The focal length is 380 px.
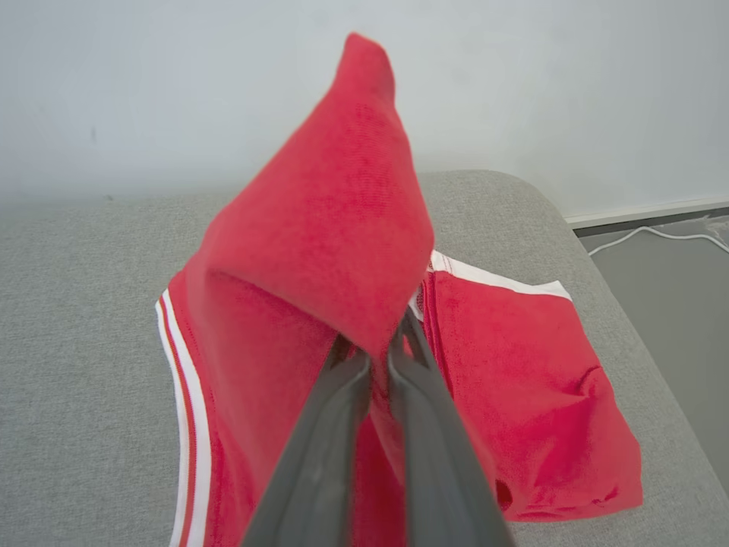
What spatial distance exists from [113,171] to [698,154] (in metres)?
0.877

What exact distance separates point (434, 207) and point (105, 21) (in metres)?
0.329

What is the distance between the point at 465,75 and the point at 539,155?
19.2 centimetres

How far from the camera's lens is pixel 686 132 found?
53.6cm

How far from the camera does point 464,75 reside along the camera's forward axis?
0.408 metres

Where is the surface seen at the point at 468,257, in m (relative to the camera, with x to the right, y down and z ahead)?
(0.091, -0.013, 0.321)

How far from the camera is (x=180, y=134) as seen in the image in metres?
0.418

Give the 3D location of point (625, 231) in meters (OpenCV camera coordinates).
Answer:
(0.558, -0.090, 0.753)

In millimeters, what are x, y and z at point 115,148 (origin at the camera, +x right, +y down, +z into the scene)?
(-273, -137, 418)

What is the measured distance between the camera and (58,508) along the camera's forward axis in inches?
8.15

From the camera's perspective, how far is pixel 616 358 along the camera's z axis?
27.4cm

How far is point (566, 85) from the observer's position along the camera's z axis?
43.5cm

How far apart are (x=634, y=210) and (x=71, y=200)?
90.8 centimetres

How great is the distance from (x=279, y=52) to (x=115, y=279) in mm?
254

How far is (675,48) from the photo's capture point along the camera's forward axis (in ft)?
1.351

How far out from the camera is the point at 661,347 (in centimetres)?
62.9

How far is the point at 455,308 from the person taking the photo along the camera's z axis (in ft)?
0.699

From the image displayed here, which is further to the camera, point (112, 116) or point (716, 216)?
point (716, 216)

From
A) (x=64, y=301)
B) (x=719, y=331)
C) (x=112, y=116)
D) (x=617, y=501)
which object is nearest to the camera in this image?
(x=617, y=501)

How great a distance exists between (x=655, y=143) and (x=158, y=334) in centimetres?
70.7

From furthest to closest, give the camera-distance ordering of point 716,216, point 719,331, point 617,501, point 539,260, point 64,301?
1. point 716,216
2. point 719,331
3. point 539,260
4. point 64,301
5. point 617,501
